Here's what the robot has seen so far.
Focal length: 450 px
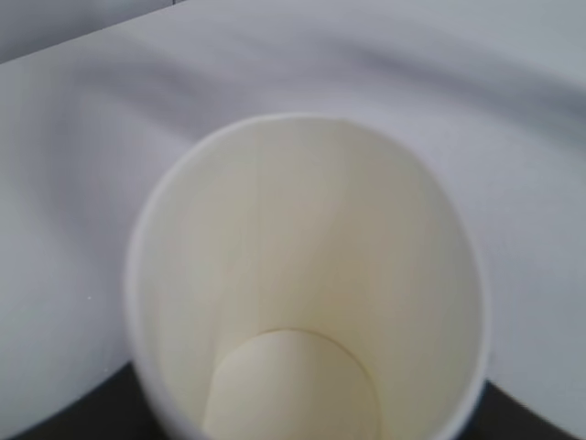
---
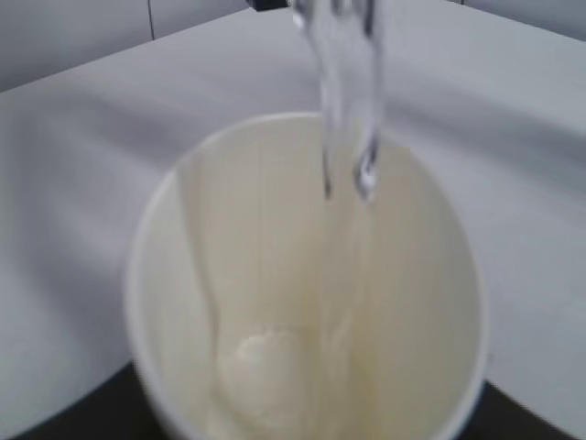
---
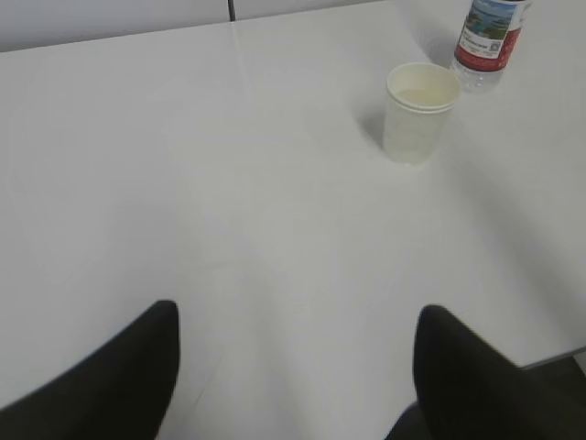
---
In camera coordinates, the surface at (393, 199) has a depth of 45 centimetres.
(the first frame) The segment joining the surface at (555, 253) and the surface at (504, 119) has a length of 13 centimetres.
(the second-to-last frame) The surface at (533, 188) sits 32 centimetres from the camera.
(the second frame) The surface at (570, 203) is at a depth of 32 centimetres.
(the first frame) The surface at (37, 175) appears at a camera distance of 26 centimetres.
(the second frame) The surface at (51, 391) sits 18 centimetres from the camera.
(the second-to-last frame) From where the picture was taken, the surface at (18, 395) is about 18 centimetres away.
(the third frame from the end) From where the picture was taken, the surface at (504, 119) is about 34 centimetres away.
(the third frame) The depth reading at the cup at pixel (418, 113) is 42 centimetres.
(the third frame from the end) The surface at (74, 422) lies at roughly 7 centimetres from the camera.
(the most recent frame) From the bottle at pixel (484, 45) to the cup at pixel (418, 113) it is 16 centimetres.
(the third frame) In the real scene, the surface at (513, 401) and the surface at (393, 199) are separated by 38 centimetres, point to point.
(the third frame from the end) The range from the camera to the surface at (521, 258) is 24 centimetres.
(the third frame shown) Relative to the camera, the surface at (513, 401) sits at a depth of 8 centimetres.
